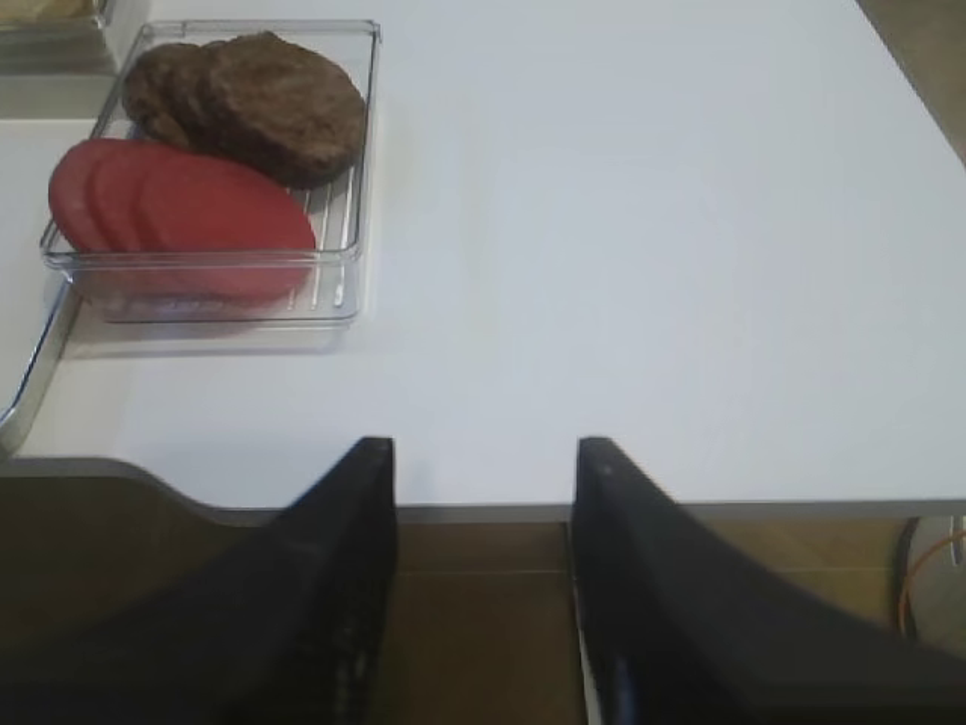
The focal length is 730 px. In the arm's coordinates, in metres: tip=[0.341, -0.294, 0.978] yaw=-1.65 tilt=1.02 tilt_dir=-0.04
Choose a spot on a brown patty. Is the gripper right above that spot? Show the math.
Brown patty: at (287, 109)
Spot straight below the gripper: (510, 697)
Error right in the picture: about -0.107 m
Error up in the picture: about 0.267 m
Picture right, in the arm's axes = (cos(yaw), sin(yaw)) = (cos(-1.65), sin(-1.65)) = (-0.079, -0.997)
Picture up, in the arm's axes = (-sin(yaw), cos(yaw)) = (0.997, -0.079)
Move = error right * picture right + error up * picture up = -0.107 * (-0.079, -0.997) + 0.267 * (0.997, -0.079) = (0.275, 0.086) m
Goal = tip + move = (0.341, -0.294) + (0.275, 0.086) = (0.616, -0.208) m
Length of the move = sqrt(0.275^2 + 0.086^2) = 0.288 m
Lined up (within 0.02 m)? 0.288 >= 0.02, so no
